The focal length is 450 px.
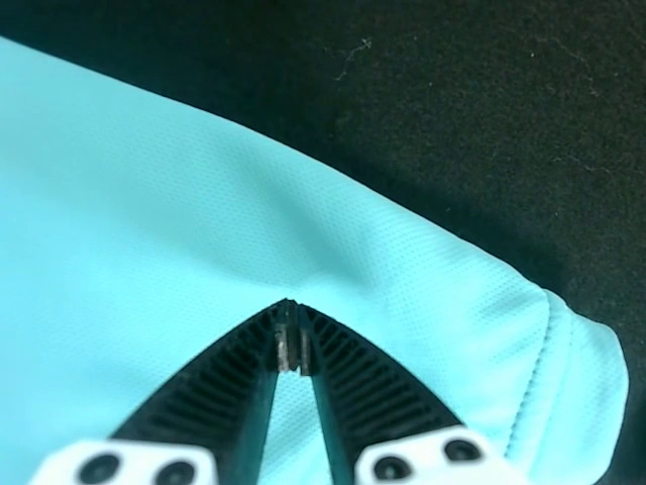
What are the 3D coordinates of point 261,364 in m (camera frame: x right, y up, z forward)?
(-0.016, -0.027, 0.103)

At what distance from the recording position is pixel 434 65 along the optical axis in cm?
15.2

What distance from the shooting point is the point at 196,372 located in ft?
0.318

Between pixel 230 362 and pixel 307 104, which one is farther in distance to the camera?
pixel 307 104

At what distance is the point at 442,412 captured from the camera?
0.089 meters

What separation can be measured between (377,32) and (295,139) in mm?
44

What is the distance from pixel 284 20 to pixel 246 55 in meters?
0.016

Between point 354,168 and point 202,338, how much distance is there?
0.244 ft

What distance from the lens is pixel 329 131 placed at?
0.149 m

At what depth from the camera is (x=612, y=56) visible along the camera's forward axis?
158 mm

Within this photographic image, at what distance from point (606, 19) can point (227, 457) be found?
0.178 metres

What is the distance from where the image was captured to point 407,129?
0.500 ft

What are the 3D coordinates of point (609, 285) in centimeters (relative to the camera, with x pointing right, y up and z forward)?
(10.0, -1.5, 16.6)

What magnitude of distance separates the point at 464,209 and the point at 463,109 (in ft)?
0.110

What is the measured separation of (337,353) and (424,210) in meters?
0.069

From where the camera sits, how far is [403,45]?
0.150 metres

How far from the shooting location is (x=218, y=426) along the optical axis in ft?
0.279

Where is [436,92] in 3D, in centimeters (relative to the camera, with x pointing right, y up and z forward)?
(3.4, 5.0, 15.3)

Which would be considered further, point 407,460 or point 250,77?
point 250,77

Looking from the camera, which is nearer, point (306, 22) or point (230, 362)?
point (230, 362)

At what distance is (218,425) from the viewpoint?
85mm
